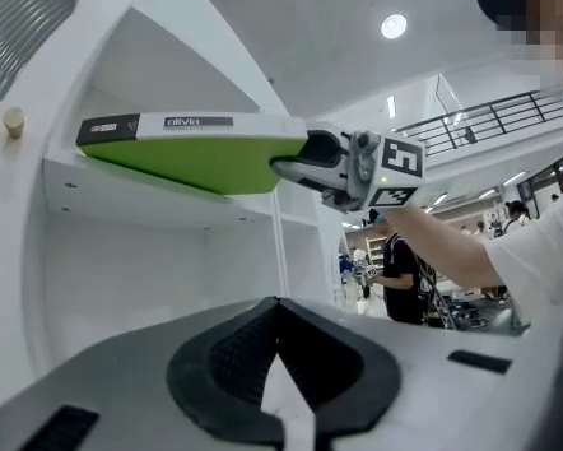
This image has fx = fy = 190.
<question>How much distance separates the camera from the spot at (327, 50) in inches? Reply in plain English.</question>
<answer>The spot at (327, 50) is at a depth of 119.9 inches.</answer>
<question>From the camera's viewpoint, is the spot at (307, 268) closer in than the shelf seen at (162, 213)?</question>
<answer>No</answer>
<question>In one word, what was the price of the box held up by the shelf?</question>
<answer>Unknown</answer>
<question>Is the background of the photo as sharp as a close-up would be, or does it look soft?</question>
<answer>The background looks soft and lacks fine detail.</answer>
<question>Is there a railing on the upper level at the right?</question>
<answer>Yes, there is one.</answer>
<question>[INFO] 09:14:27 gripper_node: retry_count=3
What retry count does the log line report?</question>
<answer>The log line reports a retry count of 3.</answer>
